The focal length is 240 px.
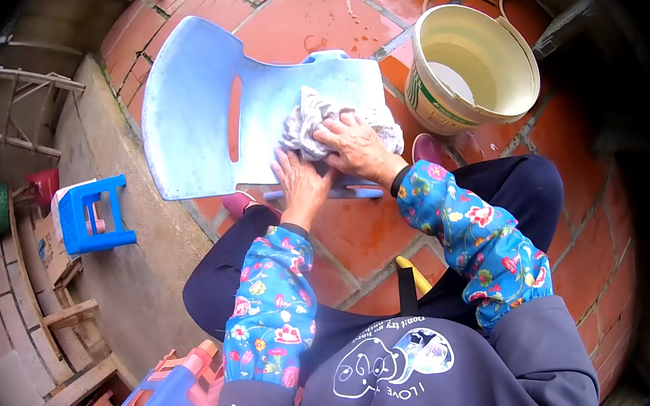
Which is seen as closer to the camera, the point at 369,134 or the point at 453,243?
the point at 453,243

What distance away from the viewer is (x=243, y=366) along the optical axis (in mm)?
207

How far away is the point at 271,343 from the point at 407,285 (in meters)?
0.28

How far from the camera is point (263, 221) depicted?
1.960 feet

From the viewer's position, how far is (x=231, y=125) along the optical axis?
435 millimetres

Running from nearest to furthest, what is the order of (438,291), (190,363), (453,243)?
(453,243)
(438,291)
(190,363)

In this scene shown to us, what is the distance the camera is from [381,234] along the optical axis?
72.7cm

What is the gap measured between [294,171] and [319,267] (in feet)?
1.31

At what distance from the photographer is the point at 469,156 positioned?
0.66m

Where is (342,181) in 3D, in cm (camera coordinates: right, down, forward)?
(3.4, -4.1, 45.9)

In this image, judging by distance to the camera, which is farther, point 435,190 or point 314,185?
point 314,185

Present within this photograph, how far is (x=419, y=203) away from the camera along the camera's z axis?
0.32 meters

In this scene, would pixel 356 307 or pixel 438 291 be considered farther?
pixel 356 307

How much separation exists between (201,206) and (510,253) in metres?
0.90

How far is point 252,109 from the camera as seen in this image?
47.4cm

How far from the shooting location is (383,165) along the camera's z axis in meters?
0.36

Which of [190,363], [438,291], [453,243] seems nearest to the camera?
[453,243]

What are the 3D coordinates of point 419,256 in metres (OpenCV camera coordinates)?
(0.300, 0.167, 0.717)

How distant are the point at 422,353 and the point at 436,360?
0.02 meters

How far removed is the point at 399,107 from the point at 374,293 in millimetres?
590

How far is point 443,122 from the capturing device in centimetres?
53.0

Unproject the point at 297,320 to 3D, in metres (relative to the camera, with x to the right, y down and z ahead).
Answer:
(-0.036, 0.152, 0.288)

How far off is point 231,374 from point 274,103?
492 millimetres
